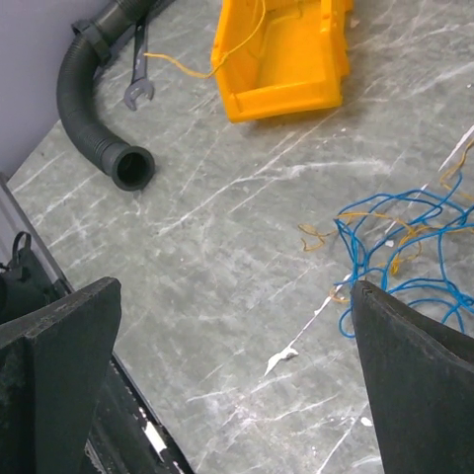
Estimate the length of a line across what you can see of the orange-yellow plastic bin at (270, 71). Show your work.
Real size ≈ 13.3 cm
Edge pixels: (211, 61), (348, 61)
Apparent size = 348 − 211 = 137 px
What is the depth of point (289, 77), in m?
0.472
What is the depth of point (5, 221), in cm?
60.5
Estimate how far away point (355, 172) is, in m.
0.399
